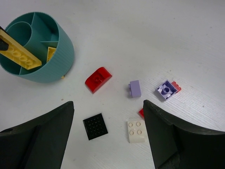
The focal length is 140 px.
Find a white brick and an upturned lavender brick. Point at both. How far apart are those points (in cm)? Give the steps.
White brick: at (136, 131), depth ≈ 28.4 cm
Upturned lavender brick: at (167, 89), depth ≈ 29.3 cm
Gap across the image ≈ 10.8 cm
Depth gap = 29.3 - 28.4 = 0.9 cm
Total distance = √(gap across the image² + depth gap²) = √(10.8² + 0.9²) = 10.8 cm
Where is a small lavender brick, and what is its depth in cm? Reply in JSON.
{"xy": [135, 88], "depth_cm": 29.2}
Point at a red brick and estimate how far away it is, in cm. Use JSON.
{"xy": [176, 85], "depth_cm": 29.3}
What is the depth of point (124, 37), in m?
0.358
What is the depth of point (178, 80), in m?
0.311
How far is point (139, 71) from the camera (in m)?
0.331
